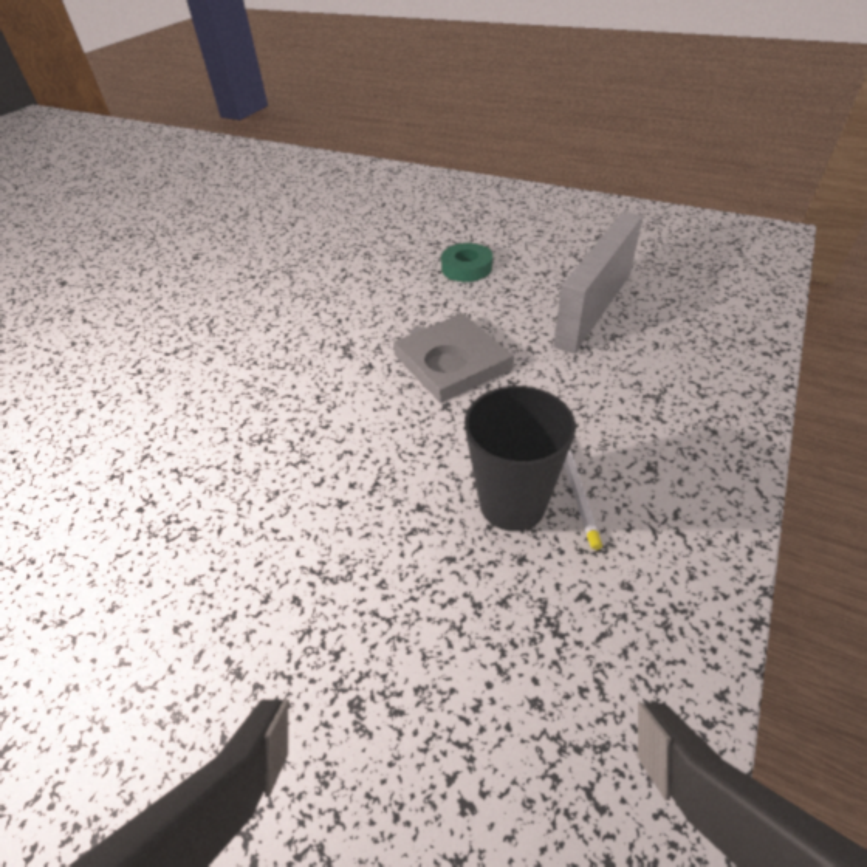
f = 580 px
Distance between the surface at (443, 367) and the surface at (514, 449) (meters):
0.164m
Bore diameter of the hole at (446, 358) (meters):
0.047m
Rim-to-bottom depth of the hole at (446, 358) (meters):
0.012m
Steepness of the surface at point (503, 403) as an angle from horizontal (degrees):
83°
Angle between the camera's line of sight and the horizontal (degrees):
46°
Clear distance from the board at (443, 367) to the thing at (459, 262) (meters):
0.096m
